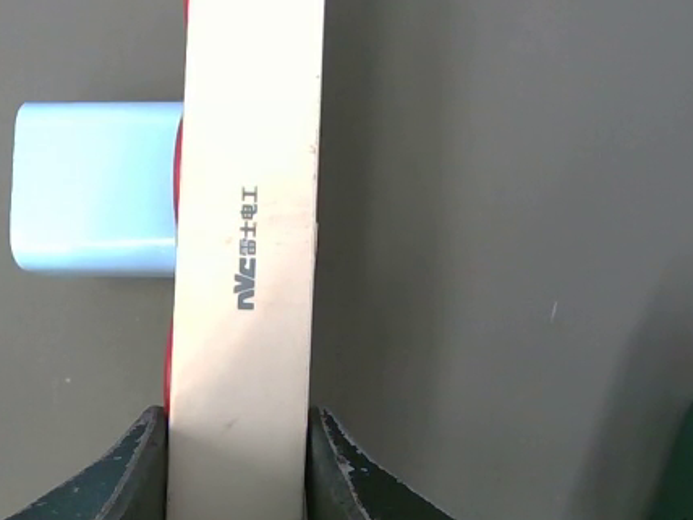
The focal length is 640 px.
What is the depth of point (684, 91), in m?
0.15
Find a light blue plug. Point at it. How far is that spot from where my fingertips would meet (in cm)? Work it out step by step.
Where the fingertips would meet: at (241, 425), depth: about 14.9 cm
Light blue plug: at (93, 175), depth: about 14.8 cm
Ahead = object depth - fingertip depth = 14.8 - 14.9 = -0.1 cm
Right of the fingertips: about -3.5 cm
Down from the fingertips: about -5.8 cm
Straight-line distance = sqrt(ahead^2 + right^2 + down^2) = sqrt((-0.1)^2 + (-3.5)^2 + (-5.8)^2) = 6.8 cm
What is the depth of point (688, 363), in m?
0.15
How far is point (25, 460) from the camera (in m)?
0.19
